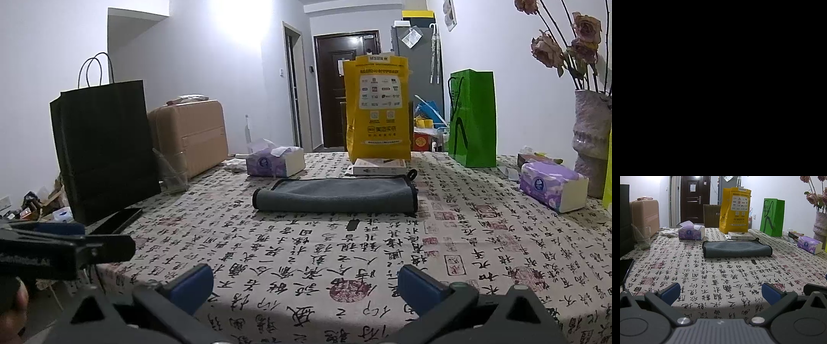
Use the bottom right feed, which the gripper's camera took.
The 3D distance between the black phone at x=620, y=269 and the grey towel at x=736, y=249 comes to 0.468 m.
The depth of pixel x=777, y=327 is 0.053 m.
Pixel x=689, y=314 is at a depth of 0.258 m.
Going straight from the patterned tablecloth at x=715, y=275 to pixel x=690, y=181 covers 5.042 m.
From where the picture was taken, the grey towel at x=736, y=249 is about 0.542 m away.
